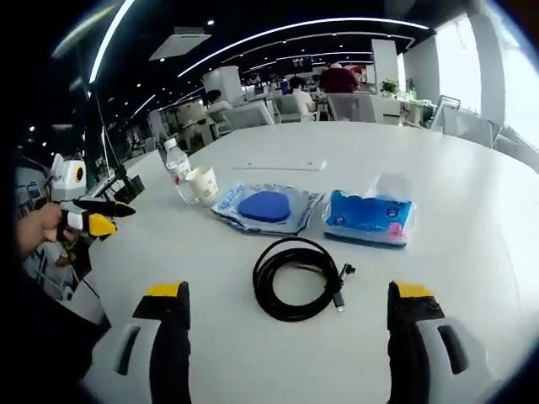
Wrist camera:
A grasp on the blue oval lid requires a jaw opening of about 11.1 cm.
Comparing the long white strip with the blue tissue pack, the object at greater depth is the long white strip.
As the crow flies, the paper cup @ (204, 185) to the blue tissue pack @ (369, 219) is 35.2 cm.
